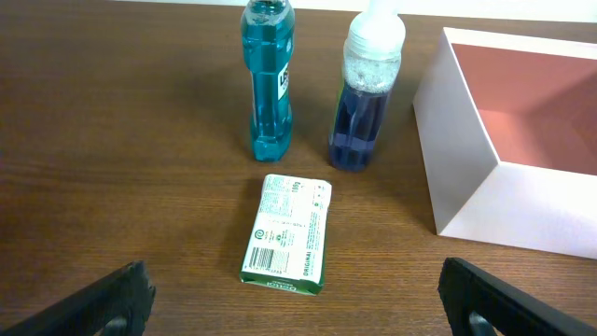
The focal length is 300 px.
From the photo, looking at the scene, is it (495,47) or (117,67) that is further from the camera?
(117,67)

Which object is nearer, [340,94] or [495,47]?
[340,94]

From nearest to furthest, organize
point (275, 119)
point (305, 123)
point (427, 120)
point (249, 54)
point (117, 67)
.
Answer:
1. point (249, 54)
2. point (275, 119)
3. point (427, 120)
4. point (305, 123)
5. point (117, 67)

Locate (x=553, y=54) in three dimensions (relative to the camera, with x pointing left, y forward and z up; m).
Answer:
(-0.260, 0.307, 0.117)

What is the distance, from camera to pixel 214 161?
29.6 centimetres

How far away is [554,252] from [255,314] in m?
0.25

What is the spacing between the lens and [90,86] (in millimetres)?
367

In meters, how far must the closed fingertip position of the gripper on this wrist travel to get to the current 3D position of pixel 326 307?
0.13

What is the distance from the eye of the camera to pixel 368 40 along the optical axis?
0.697 ft

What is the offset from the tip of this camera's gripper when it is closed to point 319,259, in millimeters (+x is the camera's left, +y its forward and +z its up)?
(-14, 110, -28)

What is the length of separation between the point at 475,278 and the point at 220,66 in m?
0.40

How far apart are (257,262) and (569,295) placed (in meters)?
0.23

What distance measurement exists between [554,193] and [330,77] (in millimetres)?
282

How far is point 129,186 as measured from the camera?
0.27m

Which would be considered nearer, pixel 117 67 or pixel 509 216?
pixel 509 216

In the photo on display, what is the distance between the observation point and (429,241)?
0.821 ft

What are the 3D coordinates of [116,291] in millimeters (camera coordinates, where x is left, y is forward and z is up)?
(48, 77, -32)

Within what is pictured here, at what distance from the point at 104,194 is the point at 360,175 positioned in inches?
9.21

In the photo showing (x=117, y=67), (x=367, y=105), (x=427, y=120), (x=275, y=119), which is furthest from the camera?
(x=117, y=67)

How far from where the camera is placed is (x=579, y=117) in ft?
1.14

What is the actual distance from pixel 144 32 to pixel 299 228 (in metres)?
0.43

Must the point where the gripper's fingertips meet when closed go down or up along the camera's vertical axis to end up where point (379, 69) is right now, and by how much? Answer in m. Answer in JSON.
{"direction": "up", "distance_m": 0.106}

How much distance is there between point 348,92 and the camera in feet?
0.78

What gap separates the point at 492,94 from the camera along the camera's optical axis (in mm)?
354

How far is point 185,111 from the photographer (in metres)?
0.34

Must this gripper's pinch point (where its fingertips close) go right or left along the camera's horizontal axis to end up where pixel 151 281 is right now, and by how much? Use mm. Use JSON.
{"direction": "left", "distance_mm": 106}

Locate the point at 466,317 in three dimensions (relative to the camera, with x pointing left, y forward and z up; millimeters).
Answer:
(-46, 84, -42)
